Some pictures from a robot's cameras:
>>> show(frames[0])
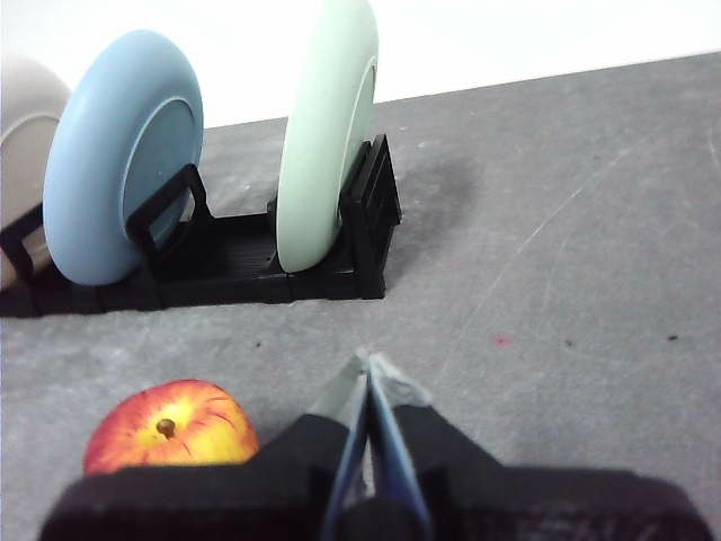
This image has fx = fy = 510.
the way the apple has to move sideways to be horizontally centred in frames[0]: right.
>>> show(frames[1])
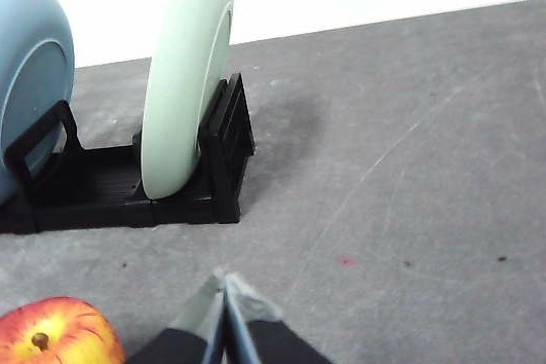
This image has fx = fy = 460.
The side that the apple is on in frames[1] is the left.
